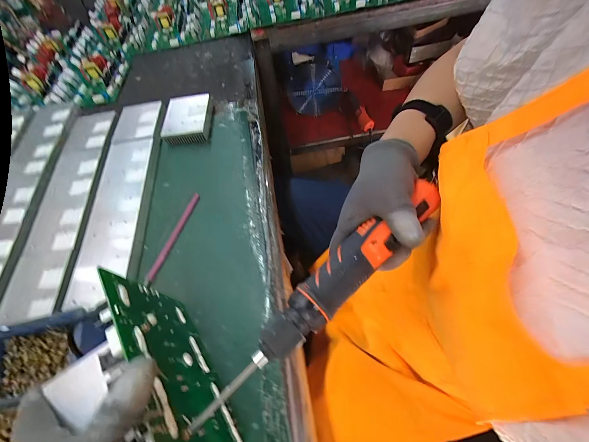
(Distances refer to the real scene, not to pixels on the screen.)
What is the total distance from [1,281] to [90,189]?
0.18 metres

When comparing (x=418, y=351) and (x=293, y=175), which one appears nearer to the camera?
(x=418, y=351)

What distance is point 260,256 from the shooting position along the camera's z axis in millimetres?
400

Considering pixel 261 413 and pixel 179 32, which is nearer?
pixel 261 413

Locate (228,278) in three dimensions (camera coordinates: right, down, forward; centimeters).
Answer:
(-10.0, 8.6, 39.9)

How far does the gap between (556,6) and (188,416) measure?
0.45 meters

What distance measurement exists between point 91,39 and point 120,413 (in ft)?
3.23

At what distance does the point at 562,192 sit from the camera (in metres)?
0.20

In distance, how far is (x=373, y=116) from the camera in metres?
1.17

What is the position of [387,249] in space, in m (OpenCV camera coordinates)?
(0.083, 0.025, 0.238)

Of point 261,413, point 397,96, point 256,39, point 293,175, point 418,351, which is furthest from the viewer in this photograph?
point 293,175

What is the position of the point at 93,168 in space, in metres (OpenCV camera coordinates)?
(-0.367, -0.095, 0.486)

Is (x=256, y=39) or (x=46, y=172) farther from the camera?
(x=256, y=39)

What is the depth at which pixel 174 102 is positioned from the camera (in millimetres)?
544

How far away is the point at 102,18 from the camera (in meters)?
0.81

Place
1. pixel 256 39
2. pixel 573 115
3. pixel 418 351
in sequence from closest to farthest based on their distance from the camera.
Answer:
pixel 573 115, pixel 418 351, pixel 256 39

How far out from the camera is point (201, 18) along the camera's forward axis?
2.483 ft

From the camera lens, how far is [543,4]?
22.4cm

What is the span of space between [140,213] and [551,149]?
0.52m

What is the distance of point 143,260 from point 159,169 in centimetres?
17.7

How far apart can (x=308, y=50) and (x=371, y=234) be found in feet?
2.56

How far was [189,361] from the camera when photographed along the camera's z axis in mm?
283

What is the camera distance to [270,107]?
1.00m
